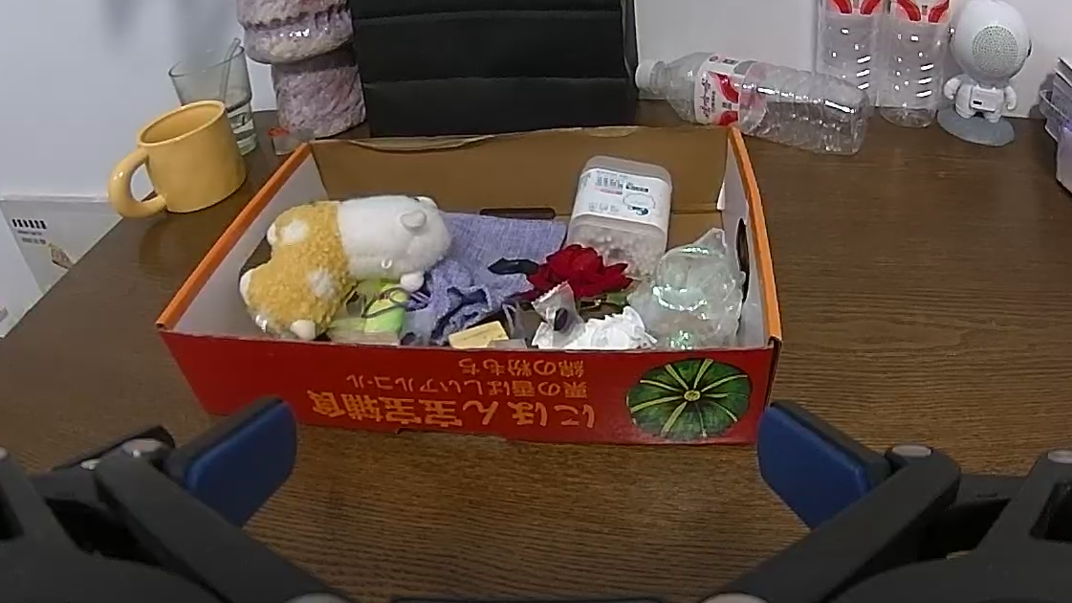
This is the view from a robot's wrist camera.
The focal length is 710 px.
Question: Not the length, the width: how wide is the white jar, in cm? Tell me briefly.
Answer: Maybe 6.2 centimeters.

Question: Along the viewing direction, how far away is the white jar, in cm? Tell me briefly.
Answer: Maybe 45.2 centimeters.

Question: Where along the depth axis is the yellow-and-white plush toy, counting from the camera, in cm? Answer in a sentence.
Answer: The camera is 43.0 centimeters from the yellow-and-white plush toy.

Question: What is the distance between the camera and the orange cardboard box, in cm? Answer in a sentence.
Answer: It's roughly 33.7 centimeters from the lens.

